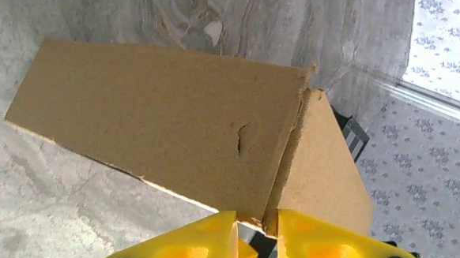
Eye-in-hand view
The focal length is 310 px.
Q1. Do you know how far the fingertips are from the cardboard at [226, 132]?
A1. 3.0 centimeters

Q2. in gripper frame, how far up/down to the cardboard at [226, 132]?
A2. up by 2.1 centimeters

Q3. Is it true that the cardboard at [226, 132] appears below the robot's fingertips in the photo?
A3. no

